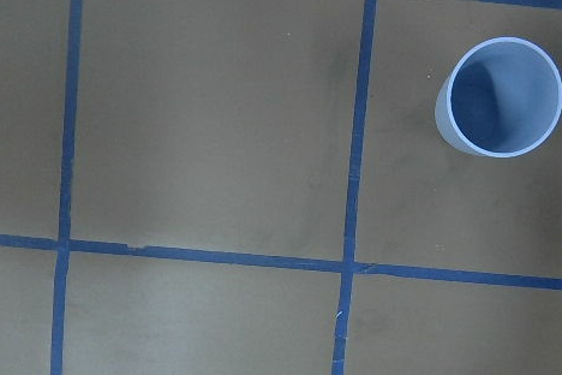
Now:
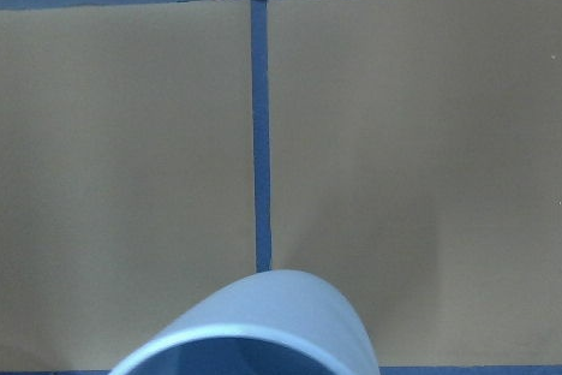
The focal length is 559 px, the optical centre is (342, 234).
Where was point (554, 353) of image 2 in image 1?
[274, 248]
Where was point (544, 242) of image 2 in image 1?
[273, 167]
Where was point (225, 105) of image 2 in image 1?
[47, 40]
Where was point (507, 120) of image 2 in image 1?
[253, 76]
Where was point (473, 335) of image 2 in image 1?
[218, 229]
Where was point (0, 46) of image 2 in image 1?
out of view
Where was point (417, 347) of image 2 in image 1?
[176, 234]
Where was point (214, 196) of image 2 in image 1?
[34, 107]
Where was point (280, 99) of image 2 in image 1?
[89, 41]
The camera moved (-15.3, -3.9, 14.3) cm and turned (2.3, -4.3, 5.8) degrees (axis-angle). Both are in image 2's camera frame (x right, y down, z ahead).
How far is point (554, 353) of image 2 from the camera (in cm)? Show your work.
Same point in image 1: (274, 248)
Lens distortion: small
Without the rotation = (274, 248) rotated by (-2.3, 4.3, -5.8) degrees = (319, 275)
Parallax in x = 319 - 554 = -235 px
Pixels from centre = 319 - 342 = -23 px
Depth = (focal length × move right - pixels from centre × move ahead) / parallax = (559 × (-15.3) - (-23) × 14.3) / (-235) = (-8552.7 - (-328.9)) / (-235) = -8223.8 / (-235) = 35.0 cm
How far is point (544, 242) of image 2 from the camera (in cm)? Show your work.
Same point in image 1: (273, 167)
Lens distortion: small
Without the rotation = (273, 167) rotated by (-2.3, 4.3, -5.8) degrees = (310, 195)
Parallax in x = 310 - 544 = -234 px
Pixels from centre = 310 - 342 = -32 px
Depth = (focal length × move right - pixels from centre × move ahead) / parallax = (559 × (-15.3) - (-32) × 14.3) / (-234) = (-8552.7 - (-457.6)) / (-234) = -8095.1 / (-234) = 34.6 cm
